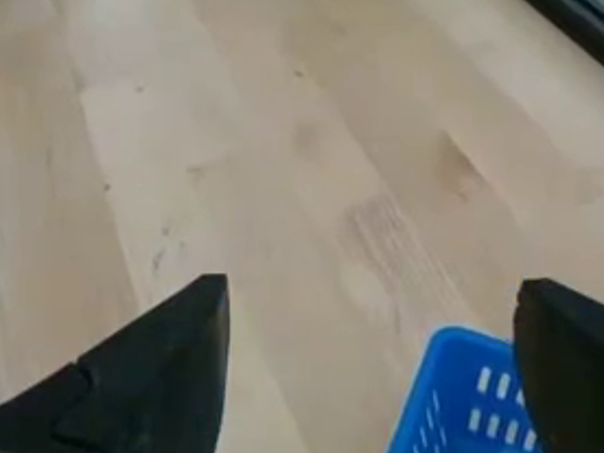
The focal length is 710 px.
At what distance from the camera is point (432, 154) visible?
1.258 feet

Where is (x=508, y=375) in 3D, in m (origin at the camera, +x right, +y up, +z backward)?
(0.071, -0.051, -0.249)

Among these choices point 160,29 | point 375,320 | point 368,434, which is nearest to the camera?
point 368,434

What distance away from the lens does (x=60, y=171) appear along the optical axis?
0.399m

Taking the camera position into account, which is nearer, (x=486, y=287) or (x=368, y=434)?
(x=368, y=434)

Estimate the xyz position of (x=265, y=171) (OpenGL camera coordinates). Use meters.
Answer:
(-0.020, 0.030, -0.386)

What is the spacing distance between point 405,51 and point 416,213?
0.136m

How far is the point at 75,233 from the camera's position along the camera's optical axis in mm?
368

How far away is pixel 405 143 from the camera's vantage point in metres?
0.390

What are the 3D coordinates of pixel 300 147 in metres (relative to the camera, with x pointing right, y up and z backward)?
(-0.001, 0.044, -0.395)

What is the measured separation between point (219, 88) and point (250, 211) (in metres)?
0.106

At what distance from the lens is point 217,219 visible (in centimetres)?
36.6

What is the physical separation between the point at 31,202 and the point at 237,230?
0.119 metres

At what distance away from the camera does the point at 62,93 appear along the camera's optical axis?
1.461 feet

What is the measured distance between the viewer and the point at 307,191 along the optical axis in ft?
1.225

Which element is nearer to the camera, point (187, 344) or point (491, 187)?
point (187, 344)

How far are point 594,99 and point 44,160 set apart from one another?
1.042 ft

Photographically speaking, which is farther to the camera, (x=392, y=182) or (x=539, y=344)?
(x=392, y=182)

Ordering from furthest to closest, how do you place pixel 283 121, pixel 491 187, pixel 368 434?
1. pixel 283 121
2. pixel 491 187
3. pixel 368 434

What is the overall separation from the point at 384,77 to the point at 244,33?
0.350 feet

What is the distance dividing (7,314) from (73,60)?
7.88 inches

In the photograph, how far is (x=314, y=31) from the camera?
0.464m

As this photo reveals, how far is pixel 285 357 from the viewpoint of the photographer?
1.023 ft
